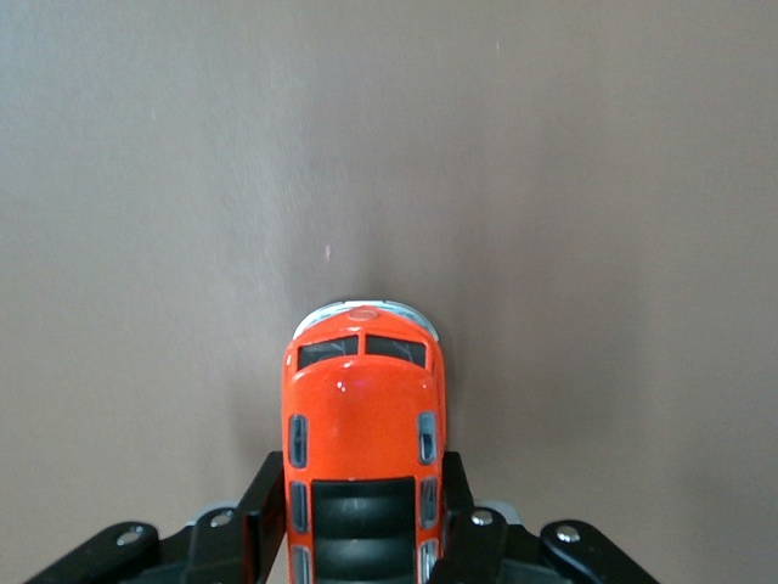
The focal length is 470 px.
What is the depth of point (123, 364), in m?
0.161
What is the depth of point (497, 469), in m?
0.167
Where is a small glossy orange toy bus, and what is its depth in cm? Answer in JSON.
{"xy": [362, 400], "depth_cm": 12.4}
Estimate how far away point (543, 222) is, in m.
0.162
